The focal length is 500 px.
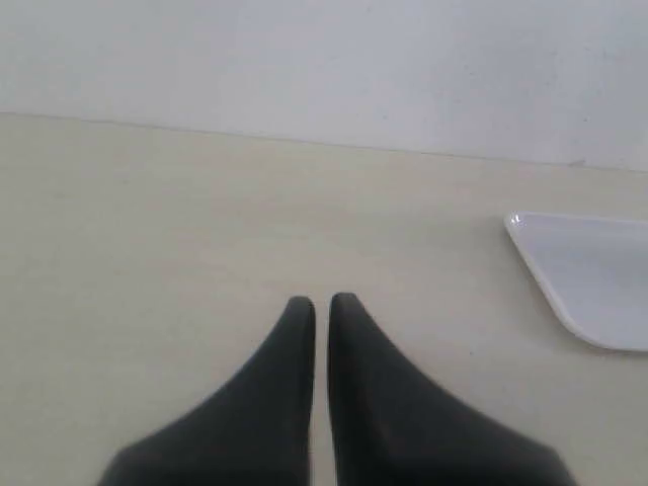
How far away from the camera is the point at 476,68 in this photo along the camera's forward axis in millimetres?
622

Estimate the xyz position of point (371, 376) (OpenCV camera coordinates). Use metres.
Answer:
(0.008, 0.025, 0.080)

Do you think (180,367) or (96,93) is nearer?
(180,367)

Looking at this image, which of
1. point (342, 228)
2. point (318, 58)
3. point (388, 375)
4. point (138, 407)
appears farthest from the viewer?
point (318, 58)

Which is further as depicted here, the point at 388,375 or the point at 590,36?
the point at 590,36

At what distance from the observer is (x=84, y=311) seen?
1.225ft

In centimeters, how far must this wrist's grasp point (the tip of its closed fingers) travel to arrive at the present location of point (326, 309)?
28.1

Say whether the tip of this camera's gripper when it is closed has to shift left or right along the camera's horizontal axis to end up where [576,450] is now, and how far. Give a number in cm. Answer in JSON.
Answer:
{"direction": "right", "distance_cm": 15.6}

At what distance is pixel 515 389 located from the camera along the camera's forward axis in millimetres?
347

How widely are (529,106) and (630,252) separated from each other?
23.1cm

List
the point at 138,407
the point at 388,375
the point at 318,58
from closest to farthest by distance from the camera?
1. the point at 388,375
2. the point at 138,407
3. the point at 318,58

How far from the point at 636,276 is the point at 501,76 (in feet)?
0.946

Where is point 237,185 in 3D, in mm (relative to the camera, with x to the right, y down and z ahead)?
(-95, -39, 560)

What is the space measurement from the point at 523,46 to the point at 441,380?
443 mm

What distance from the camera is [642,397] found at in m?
0.350

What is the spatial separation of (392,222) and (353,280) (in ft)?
0.370

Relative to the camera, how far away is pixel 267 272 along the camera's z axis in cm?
43.1

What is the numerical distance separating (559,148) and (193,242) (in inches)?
19.91

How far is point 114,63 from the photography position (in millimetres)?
628

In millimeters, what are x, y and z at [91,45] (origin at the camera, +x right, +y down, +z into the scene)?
(-281, -214, 615)

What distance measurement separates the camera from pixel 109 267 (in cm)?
41.9

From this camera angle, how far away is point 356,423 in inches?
2.91

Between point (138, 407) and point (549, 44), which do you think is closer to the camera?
point (138, 407)

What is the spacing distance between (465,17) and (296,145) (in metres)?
0.258

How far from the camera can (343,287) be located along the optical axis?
1.389ft

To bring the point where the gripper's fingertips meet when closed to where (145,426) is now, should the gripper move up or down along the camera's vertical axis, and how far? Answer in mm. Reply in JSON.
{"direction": "down", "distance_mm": 90}

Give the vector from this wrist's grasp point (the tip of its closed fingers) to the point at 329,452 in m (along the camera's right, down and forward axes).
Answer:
(0.003, 0.104, 0.174)
